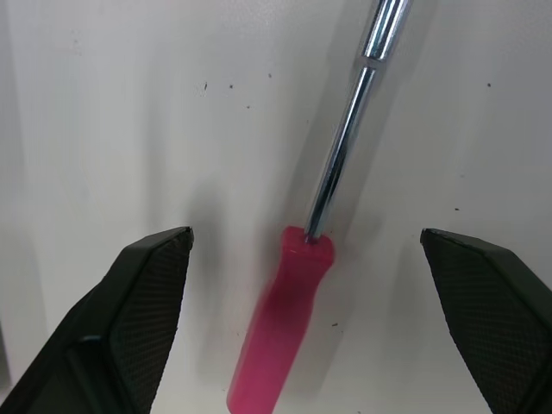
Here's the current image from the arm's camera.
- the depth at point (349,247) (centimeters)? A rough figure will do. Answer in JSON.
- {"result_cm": 11}
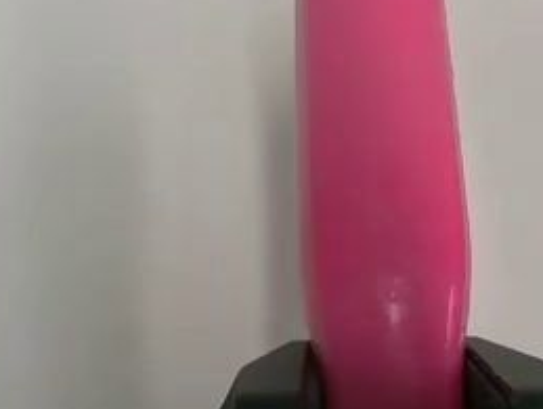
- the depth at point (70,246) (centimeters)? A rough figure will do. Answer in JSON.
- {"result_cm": 15}
